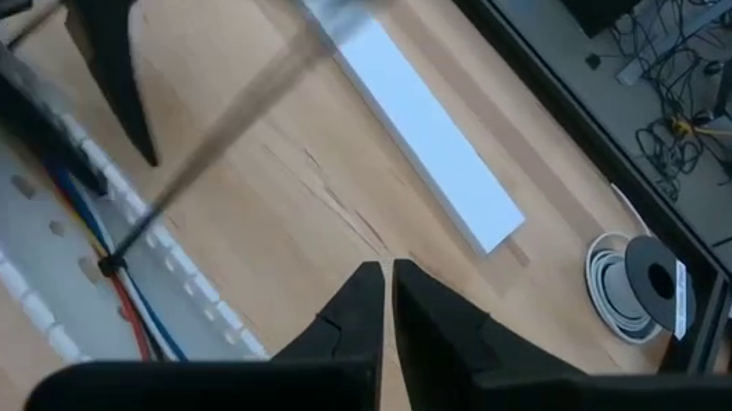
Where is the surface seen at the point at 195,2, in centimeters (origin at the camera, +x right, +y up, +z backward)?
(-11.0, 13.1, -28.0)

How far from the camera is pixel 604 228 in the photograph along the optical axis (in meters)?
0.367

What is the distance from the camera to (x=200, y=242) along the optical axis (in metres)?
0.223

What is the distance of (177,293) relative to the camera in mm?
209

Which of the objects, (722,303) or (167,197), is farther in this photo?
(722,303)

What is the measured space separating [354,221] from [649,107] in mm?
2311

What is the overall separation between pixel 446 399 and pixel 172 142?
0.704 ft

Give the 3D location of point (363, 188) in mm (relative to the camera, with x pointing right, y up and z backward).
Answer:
(-2, 11, -280)

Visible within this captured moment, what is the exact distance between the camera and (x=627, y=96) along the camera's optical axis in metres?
2.066

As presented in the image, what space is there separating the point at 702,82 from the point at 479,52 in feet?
8.491

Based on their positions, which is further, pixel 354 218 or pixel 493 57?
pixel 493 57

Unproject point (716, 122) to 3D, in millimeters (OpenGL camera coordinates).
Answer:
(1671, 397, -2204)

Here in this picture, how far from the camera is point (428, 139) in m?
0.315

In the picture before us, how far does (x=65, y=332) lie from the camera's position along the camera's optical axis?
18.3cm

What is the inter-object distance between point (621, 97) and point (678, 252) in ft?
6.399

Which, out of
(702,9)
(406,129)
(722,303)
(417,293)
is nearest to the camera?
(417,293)

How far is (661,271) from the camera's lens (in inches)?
12.74

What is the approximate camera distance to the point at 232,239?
0.756 feet

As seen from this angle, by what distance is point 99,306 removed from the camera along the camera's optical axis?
192 mm

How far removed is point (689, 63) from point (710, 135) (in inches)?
17.11

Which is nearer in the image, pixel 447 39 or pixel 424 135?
pixel 424 135

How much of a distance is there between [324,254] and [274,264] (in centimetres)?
2.9

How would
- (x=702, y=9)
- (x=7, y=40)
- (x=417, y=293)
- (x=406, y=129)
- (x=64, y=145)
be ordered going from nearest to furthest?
(x=417, y=293) → (x=64, y=145) → (x=7, y=40) → (x=406, y=129) → (x=702, y=9)
